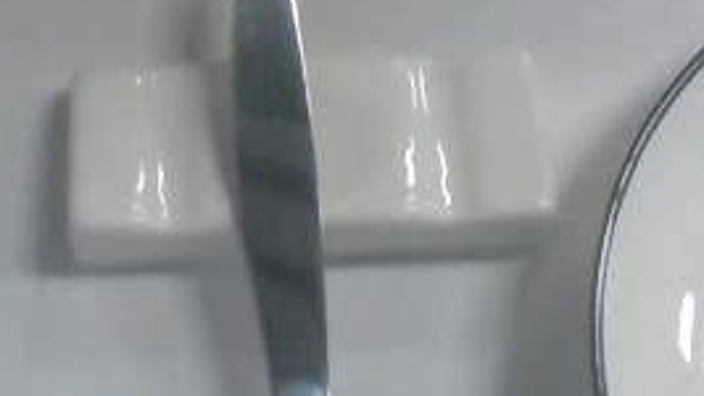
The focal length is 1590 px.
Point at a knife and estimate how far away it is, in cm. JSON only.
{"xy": [270, 72], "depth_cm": 33.7}
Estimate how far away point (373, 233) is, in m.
0.338
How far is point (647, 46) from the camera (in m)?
0.365
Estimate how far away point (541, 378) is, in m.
0.341
